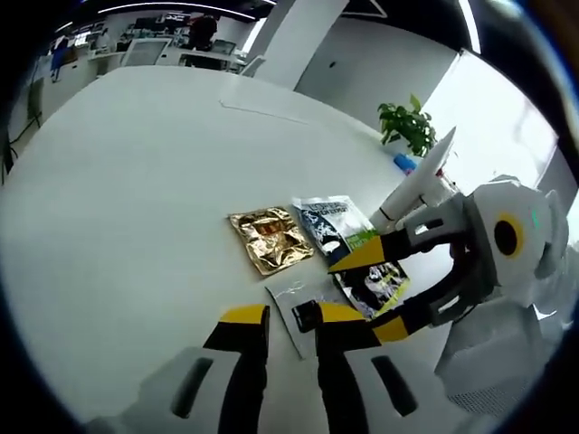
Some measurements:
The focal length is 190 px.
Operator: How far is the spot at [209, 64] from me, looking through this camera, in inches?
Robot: The spot at [209, 64] sits about 84.4 in away.
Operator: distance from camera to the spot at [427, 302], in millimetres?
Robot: The camera is 109 mm from the spot at [427, 302].
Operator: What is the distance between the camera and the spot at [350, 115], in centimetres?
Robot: Depth: 256.3 cm.
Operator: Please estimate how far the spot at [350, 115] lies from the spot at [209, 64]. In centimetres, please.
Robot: Straight line: 244.2 cm.
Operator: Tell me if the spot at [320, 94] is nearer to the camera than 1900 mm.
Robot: no
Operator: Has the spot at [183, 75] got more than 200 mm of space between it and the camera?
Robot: yes
